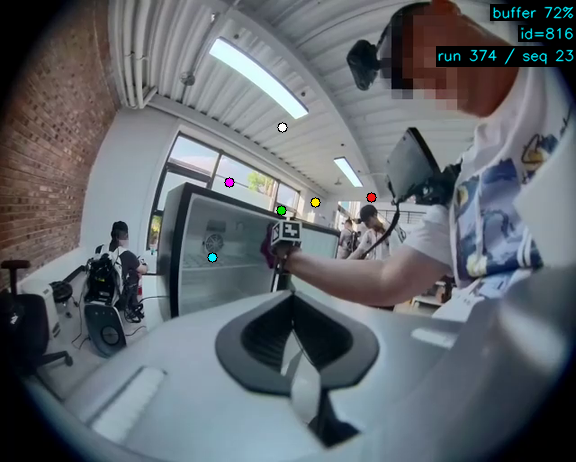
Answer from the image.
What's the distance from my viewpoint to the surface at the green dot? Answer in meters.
3.79
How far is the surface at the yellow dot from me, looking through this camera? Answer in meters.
4.32
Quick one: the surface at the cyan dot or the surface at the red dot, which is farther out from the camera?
surface at the red dot
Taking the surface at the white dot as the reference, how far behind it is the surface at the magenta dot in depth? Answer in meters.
0.68
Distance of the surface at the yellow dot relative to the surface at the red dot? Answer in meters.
1.73
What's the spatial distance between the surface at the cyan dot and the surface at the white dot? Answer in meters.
2.31
